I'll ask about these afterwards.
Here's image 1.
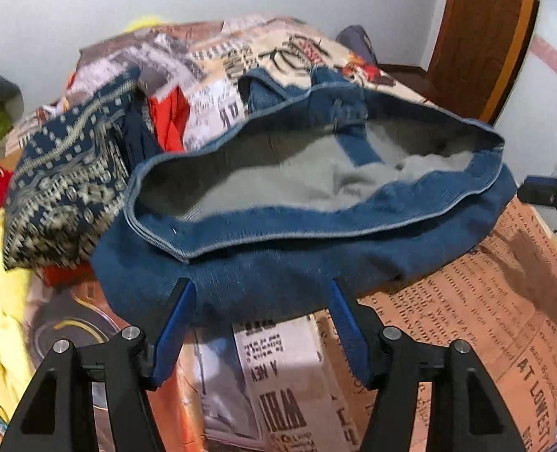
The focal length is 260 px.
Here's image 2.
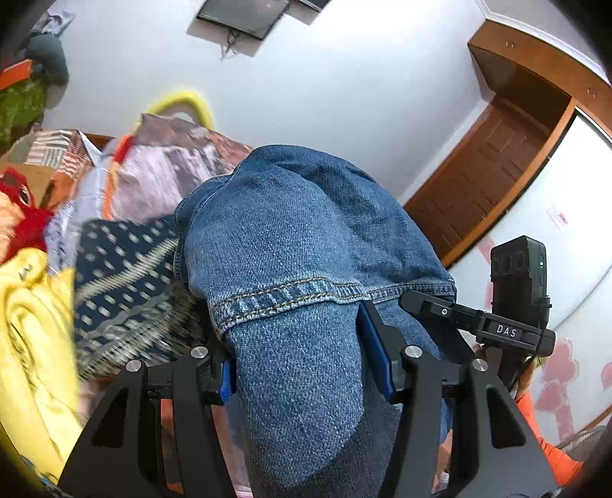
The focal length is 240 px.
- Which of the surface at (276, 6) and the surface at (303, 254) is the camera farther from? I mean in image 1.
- the surface at (276, 6)
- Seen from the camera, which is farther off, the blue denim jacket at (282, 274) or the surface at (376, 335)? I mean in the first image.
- the blue denim jacket at (282, 274)
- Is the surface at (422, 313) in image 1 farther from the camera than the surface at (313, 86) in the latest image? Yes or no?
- no
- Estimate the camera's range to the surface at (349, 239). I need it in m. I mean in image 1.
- ~0.157 m
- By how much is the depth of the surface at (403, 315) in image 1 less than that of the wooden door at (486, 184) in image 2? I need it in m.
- 1.363 m
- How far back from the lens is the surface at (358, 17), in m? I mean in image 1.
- ~1.214 m
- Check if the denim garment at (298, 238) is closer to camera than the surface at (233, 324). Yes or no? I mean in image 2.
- no
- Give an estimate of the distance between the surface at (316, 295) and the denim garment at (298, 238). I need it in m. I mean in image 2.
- ~0.033 m
